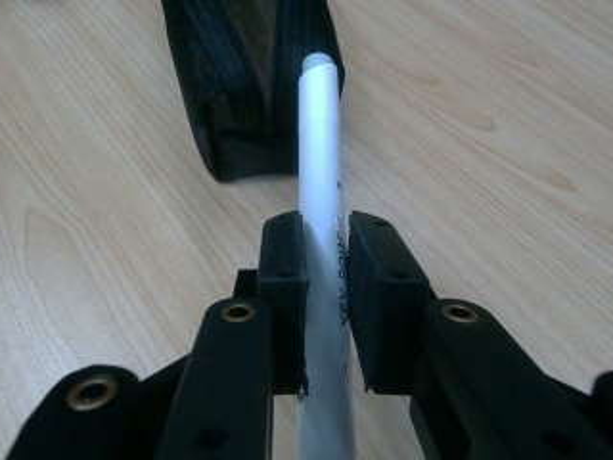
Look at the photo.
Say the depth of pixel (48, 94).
Roughly 22.6cm.
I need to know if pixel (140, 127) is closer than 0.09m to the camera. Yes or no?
No
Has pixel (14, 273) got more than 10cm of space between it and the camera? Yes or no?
Yes
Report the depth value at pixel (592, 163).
I'd estimate 22.6cm.
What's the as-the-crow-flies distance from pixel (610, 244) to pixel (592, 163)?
Close to 4.8cm.
